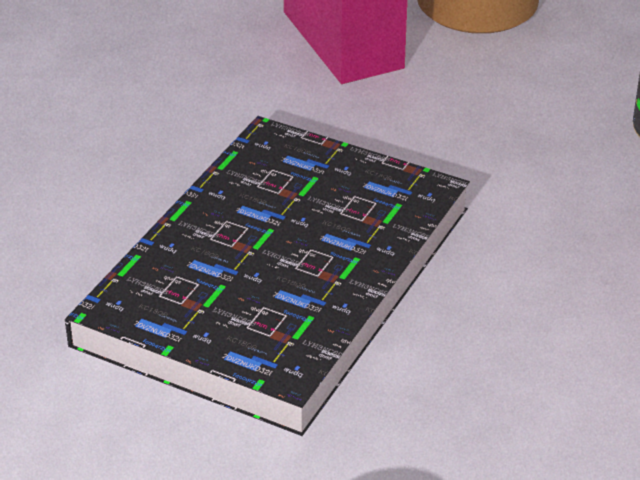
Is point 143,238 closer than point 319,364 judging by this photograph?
No

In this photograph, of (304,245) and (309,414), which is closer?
(309,414)

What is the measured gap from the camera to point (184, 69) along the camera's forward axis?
117.6cm

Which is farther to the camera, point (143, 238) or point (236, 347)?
point (143, 238)

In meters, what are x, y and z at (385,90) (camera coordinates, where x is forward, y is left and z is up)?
(1.156, -0.045, 0.103)

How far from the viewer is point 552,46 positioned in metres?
1.20

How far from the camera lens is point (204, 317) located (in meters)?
0.94

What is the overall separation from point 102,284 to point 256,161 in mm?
145

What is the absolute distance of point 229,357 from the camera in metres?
0.92

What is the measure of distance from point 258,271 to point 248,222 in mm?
46

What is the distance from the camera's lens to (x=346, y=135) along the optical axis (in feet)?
3.66

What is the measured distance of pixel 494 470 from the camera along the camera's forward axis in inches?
34.88

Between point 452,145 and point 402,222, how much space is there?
0.383ft

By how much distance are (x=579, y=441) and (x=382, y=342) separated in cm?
12.9

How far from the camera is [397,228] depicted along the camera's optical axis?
1.00 m

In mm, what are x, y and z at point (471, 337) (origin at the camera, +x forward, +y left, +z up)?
(965, -87, -56)

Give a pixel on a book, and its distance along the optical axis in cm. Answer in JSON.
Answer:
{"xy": [271, 272], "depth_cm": 97.4}

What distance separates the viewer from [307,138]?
1075 mm
